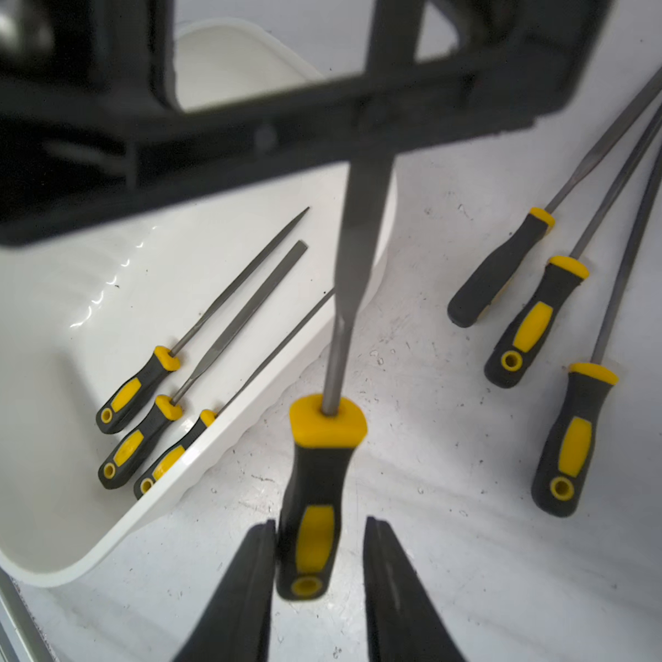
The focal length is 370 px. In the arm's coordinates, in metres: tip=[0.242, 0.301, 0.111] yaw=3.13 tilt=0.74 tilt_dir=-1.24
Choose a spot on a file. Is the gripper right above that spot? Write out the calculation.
File: pixel (320, 459)
Where the gripper would land: (325, 542)
Error right in the picture ≈ 0.004 m
Error up in the picture ≈ 0.020 m
Picture right, in the arm's axes = (cos(yaw), sin(yaw)) = (cos(3.13), sin(3.13)) = (-1.000, 0.012)
Picture up, in the arm's axes = (-sin(yaw), cos(yaw)) = (-0.012, -1.000)
Move = error right * picture right + error up * picture up = 0.004 * (-1.000, 0.012) + 0.020 * (-0.012, -1.000) = (-0.004, -0.020) m
Goal = tip + move = (0.242, 0.301) + (-0.004, -0.020) = (0.238, 0.281) m
Distance to move = sqrt((-0.004)^2 + (-0.020)^2) = 0.02040 m
Lined up (within 0.02 m)? 0.02040 >= 0.02, so no
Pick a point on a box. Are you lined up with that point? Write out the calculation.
Box: pixel (21, 373)
Where the gripper would land: (325, 542)
Error right in the picture ≈ -0.226 m
Error up in the picture ≈ 0.054 m
Picture right, in the arm's axes = (cos(yaw), sin(yaw)) = (cos(3.13), sin(3.13)) = (-1.000, 0.012)
Picture up, in the arm's axes = (-sin(yaw), cos(yaw)) = (-0.012, -1.000)
Move = error right * picture right + error up * picture up = -0.226 * (-1.000, 0.012) + 0.054 * (-0.012, -1.000) = (0.225, -0.057) m
Goal = tip + move = (0.242, 0.301) + (0.225, -0.057) = (0.467, 0.244) m
Distance to move = sqrt(0.225^2 + (-0.057)^2) = 0.232 m
Lined up (within 0.02 m)? 0.232 >= 0.02, so no
